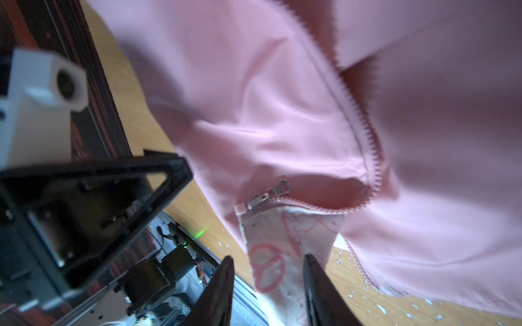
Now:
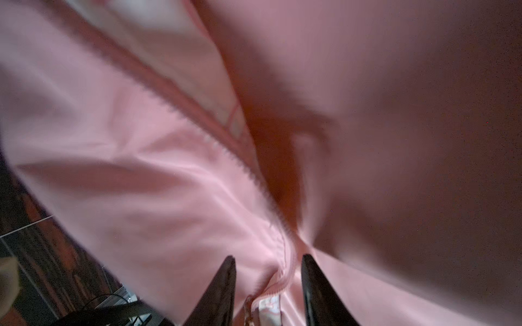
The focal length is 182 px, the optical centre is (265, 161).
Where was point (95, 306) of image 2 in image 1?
[135, 261]
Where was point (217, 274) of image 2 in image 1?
on the gripper
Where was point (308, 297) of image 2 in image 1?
on the gripper
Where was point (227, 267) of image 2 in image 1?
on the gripper
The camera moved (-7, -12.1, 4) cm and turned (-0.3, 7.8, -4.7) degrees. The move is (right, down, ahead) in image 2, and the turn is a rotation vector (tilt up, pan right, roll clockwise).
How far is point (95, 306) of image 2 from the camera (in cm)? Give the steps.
Match in image 1: (135, 261)
Lens distortion: small, but non-square pixels can throw off triangulation
Estimated depth ≈ 57.2 cm
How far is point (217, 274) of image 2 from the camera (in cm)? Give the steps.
Match in image 1: it moves with the camera, so can't triangulate
Estimated depth ≈ 7.5 cm
